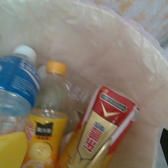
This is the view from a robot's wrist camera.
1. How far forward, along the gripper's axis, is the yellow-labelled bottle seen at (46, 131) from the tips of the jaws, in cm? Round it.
7 centimeters
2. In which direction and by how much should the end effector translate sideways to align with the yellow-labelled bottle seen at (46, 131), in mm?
left 64 millimeters
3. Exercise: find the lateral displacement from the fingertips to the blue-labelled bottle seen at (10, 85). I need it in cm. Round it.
left 8 centimeters
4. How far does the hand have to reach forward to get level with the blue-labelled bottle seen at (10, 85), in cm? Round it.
5 centimeters
